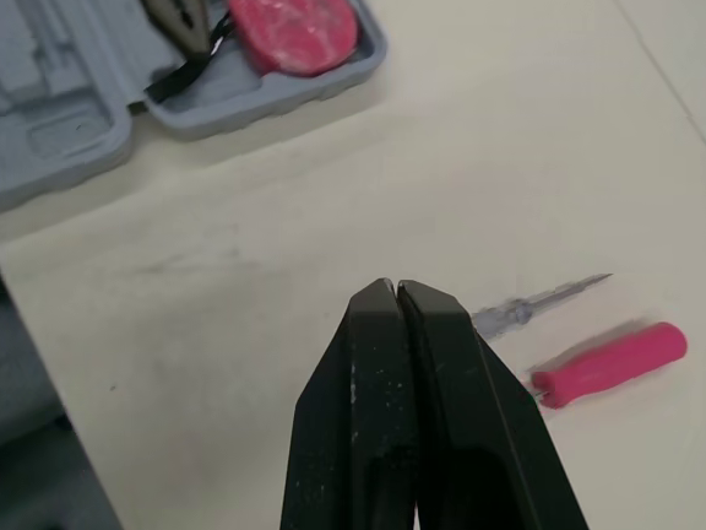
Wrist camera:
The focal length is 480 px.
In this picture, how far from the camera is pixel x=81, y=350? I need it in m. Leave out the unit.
0.189
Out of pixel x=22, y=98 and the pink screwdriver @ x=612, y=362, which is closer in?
pixel x=22, y=98
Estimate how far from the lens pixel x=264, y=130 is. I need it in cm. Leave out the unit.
22.8
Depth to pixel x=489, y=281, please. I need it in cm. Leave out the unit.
24.2
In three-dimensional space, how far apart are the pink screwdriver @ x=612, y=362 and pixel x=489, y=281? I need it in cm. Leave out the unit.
7.0
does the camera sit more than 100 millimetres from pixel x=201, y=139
yes
